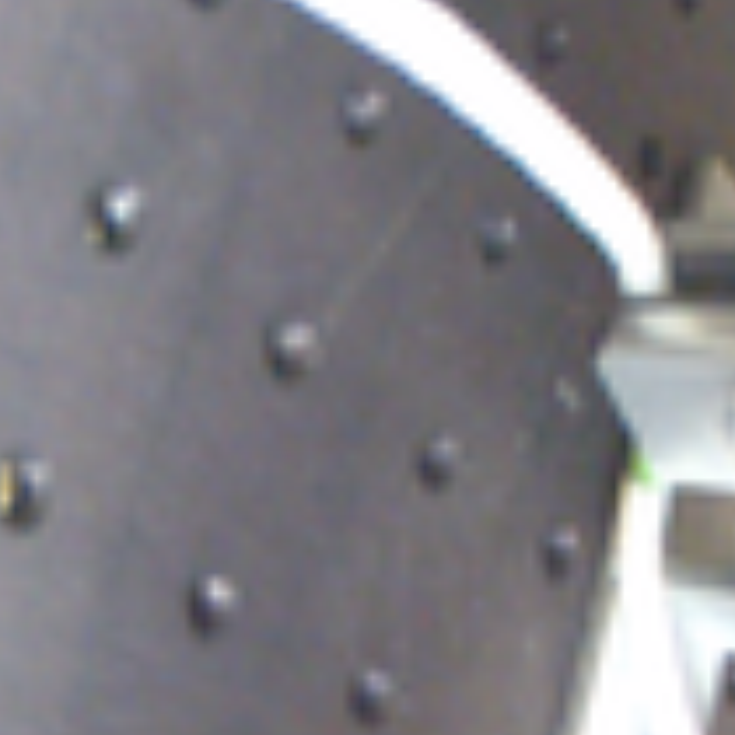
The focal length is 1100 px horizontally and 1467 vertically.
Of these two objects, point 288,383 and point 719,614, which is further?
point 719,614

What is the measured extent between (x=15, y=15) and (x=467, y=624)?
3.28 inches

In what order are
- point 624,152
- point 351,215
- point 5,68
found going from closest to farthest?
point 5,68, point 351,215, point 624,152

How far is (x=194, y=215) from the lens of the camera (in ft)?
0.415

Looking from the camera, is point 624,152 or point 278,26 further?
point 624,152

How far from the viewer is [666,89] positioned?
0.172 m

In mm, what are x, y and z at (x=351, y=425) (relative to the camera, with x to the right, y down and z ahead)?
(-2, 5, 138)

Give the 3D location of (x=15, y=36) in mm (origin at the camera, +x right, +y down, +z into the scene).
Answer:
(-38, -27, 114)

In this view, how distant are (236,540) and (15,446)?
2.8 centimetres

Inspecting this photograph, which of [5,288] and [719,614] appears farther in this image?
[719,614]

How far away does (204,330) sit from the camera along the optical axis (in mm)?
127

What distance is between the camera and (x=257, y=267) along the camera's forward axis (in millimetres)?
131

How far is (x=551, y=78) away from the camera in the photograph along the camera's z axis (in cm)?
15.8

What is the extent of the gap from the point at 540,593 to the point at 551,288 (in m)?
0.033

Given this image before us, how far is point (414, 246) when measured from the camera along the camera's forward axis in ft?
0.472

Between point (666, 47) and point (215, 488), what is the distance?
0.094 meters

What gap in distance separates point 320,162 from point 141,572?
4.4 cm

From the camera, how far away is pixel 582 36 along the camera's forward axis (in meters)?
0.161

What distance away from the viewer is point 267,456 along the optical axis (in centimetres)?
13.2

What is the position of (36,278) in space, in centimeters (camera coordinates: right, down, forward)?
(-3.6, -0.7, 11.6)

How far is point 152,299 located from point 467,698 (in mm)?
61

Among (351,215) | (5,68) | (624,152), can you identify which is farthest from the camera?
(624,152)

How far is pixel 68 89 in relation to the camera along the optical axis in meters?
0.118
